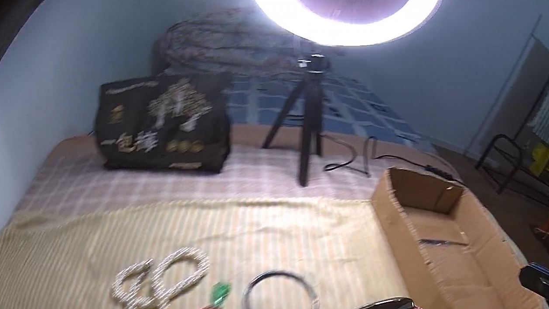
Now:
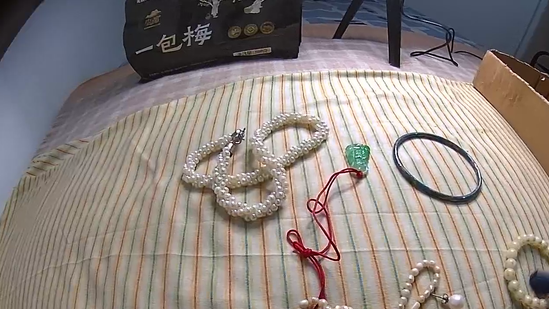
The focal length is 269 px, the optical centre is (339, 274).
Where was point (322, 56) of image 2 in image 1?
[240, 174]
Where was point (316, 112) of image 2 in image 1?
[206, 247]
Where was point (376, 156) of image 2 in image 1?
[234, 294]
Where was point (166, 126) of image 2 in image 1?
[110, 235]
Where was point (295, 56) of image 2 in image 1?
[219, 172]
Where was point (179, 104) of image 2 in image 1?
[122, 214]
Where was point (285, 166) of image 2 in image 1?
[170, 298]
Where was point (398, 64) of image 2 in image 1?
[304, 183]
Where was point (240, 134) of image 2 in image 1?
[148, 264]
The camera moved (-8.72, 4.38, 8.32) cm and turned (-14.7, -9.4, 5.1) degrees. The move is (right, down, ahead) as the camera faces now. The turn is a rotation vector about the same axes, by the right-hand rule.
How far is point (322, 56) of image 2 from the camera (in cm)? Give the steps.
Same point in image 1: (240, 174)
Lens distortion: too large to triangulate
Depth: about 25.4 cm
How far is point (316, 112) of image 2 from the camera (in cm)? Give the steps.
Same point in image 1: (206, 247)
Lens distortion: too large to triangulate
Depth: about 18.9 cm
